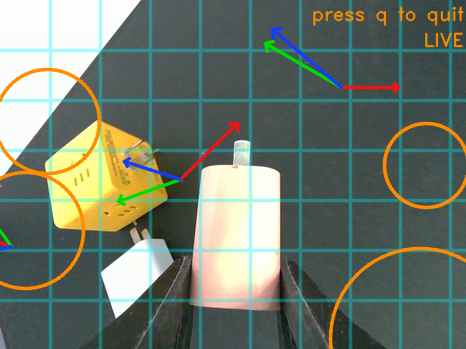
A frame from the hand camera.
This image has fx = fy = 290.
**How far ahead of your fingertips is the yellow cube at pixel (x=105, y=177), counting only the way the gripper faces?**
4 inches

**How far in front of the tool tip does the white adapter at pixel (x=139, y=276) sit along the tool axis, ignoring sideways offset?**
3 inches

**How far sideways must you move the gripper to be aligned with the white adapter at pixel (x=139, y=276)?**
left 3 inches

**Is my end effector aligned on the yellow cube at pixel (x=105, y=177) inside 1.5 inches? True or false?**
false

